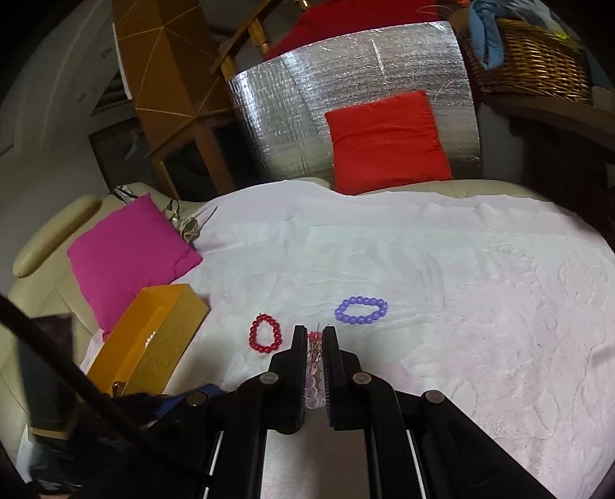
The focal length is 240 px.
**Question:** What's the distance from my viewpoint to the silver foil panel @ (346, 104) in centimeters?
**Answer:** 76.2

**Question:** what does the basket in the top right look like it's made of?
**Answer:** woven wicker

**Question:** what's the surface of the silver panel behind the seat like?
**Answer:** it's shiny and crinkled, like foil.

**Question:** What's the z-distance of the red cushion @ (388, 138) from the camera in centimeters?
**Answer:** 67.8

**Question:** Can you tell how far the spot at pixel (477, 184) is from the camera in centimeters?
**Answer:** 51.0

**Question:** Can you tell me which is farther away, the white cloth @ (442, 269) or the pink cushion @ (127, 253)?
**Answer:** pink cushion

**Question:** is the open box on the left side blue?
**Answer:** no, the open box on the left is yellow.

